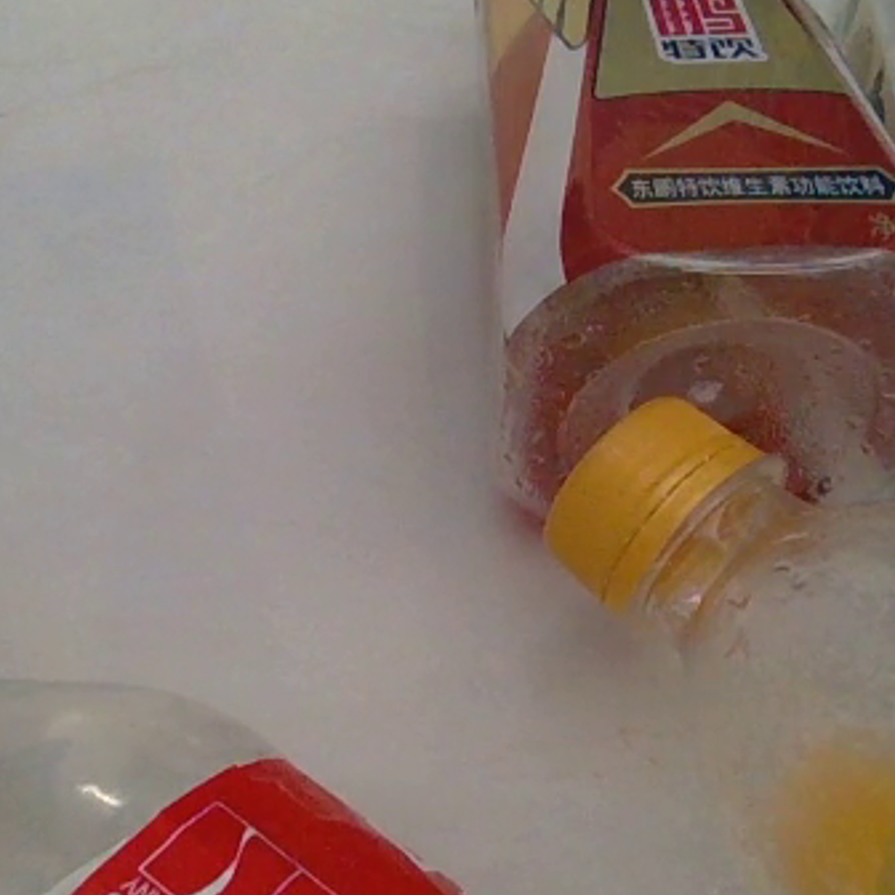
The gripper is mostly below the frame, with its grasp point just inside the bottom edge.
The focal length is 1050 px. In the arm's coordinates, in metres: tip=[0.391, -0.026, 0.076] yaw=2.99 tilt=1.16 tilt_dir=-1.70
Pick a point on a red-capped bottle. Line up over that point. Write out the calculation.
Red-capped bottle: pixel (22, 813)
Spot straight below the gripper: (363, 875)
Error right in the picture ~ -0.049 m
Error up in the picture ~ 0.025 m
Picture right, in the arm's axes = (cos(yaw), sin(yaw)) = (cos(2.99), sin(2.99)) = (-0.989, 0.151)
Picture up, in the arm's axes = (-sin(yaw), cos(yaw)) = (-0.151, -0.989)
Move = error right * picture right + error up * picture up = -0.049 * (-0.989, 0.151) + 0.025 * (-0.151, -0.989) = (0.045, -0.032) m
Target = tip + move = (0.391, -0.026) + (0.045, -0.032) = (0.436, -0.058) m
Length of the move = sqrt(0.045**2 + (-0.032)**2) = 0.055 m
Already lined up (within 0.02 m)? 0.055 >= 0.02, so no
